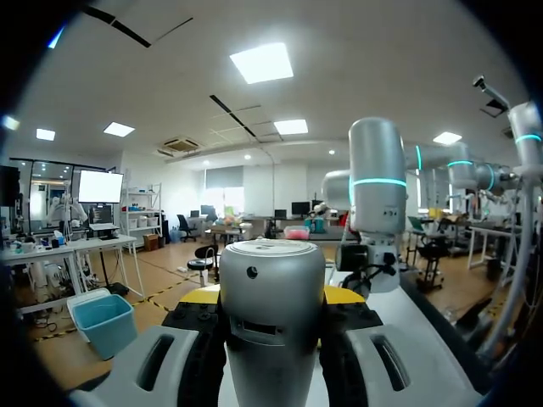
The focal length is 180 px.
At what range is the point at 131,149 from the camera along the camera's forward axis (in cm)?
334.0

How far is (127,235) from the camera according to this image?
3116 millimetres

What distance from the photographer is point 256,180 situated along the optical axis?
5204 millimetres

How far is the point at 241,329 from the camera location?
0.227ft

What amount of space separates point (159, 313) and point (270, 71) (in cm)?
286.5

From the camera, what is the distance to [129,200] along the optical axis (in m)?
3.505

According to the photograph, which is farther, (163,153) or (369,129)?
(163,153)

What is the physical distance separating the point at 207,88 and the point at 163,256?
3298 millimetres

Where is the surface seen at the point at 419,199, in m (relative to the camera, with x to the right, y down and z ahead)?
(3.931, -0.278, 3.753)

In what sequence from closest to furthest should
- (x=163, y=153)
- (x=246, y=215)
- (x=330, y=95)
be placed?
1. (x=330, y=95)
2. (x=163, y=153)
3. (x=246, y=215)

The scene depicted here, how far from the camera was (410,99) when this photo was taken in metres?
1.723

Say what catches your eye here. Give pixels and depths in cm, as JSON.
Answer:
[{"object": "probe", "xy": [271, 288], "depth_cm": 6.7}]

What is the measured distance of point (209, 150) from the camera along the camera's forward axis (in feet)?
14.565

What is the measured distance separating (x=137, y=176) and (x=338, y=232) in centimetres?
490.3

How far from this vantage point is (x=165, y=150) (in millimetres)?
3898

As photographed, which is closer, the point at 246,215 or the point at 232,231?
the point at 232,231

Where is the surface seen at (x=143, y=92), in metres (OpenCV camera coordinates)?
(-1.782, -1.584, 1.531)

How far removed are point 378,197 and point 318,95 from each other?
2578 mm
